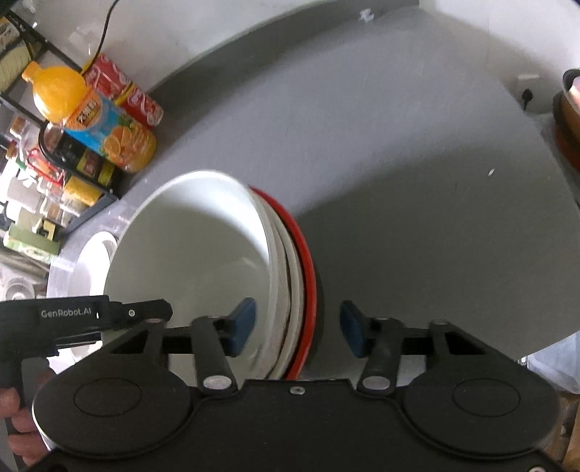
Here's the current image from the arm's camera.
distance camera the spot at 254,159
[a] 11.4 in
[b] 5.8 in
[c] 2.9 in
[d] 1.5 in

a

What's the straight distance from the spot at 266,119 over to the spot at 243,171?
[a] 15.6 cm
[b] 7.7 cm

b

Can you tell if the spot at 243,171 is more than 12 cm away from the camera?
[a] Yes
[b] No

a

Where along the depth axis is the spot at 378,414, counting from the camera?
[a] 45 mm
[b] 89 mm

a

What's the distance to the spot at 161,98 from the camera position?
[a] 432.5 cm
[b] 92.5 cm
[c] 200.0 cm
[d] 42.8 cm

d

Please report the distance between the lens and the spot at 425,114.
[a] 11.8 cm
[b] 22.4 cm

b

